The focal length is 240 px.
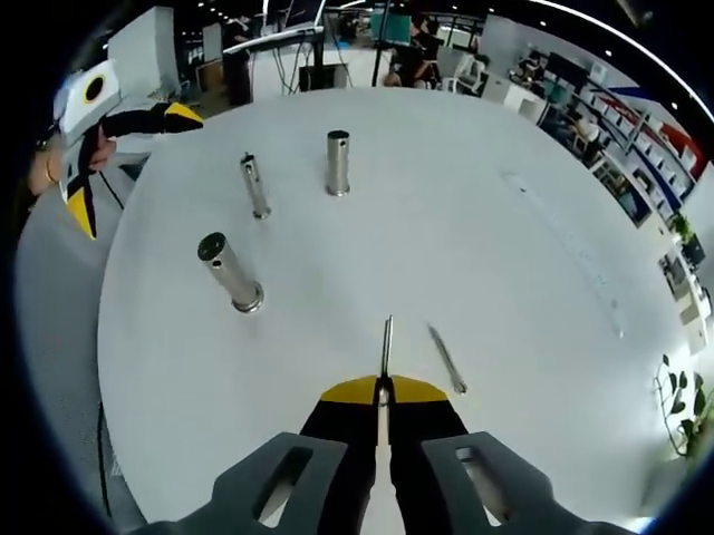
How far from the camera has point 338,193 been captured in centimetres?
22.5

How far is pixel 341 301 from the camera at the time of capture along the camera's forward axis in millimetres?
169

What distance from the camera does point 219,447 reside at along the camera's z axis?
99 mm

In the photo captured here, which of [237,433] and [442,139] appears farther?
[442,139]

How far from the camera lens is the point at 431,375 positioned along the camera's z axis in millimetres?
146

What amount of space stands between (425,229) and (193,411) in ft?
0.82

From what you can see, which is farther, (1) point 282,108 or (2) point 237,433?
(1) point 282,108

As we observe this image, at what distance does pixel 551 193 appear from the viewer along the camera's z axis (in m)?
0.31

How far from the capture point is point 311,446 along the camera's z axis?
0.167ft

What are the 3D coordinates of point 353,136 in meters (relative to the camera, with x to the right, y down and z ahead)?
(-0.027, -0.196, 0.303)

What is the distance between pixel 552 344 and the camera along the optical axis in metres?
0.16

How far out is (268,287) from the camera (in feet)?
0.55

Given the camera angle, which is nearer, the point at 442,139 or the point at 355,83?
the point at 442,139

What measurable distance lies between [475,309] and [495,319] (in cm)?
2.1

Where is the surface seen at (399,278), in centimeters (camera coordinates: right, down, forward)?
(2.2, 0.5, 18.5)

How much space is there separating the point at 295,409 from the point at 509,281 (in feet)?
0.68

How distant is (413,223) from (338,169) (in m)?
0.09

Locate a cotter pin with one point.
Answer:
(387, 347)
